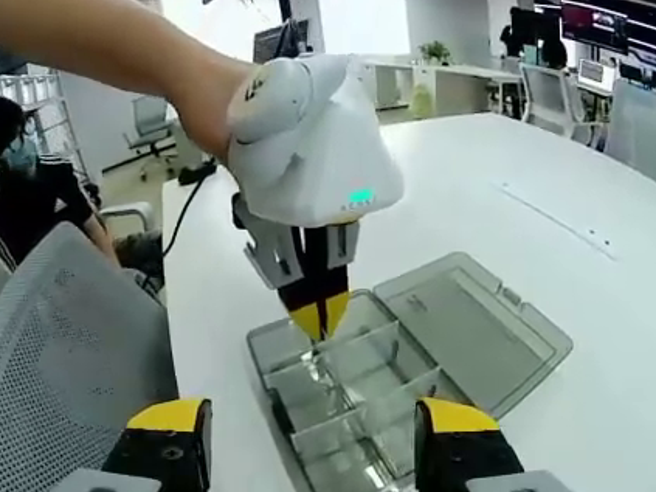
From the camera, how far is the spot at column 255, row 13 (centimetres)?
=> Roughly 334.1 centimetres.
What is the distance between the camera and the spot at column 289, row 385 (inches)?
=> Roughly 9.0 inches.
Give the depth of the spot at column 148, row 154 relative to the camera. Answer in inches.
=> Roughly 157.6 inches.
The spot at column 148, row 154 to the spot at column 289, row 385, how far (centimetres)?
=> Roughly 473.9 centimetres.
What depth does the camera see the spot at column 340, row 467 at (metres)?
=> Roughly 0.199 metres.
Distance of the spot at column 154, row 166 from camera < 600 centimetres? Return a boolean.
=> True
